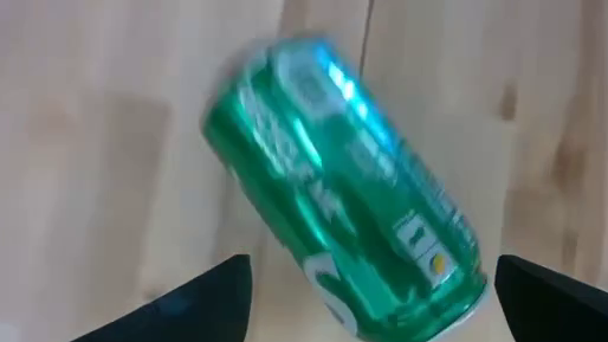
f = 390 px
The planar move that aligns the end effector with the green can is 10 millimetres to the left and 13 millimetres up.
For the fingertips to be even with the green can, the arm must advance 29 millimetres.
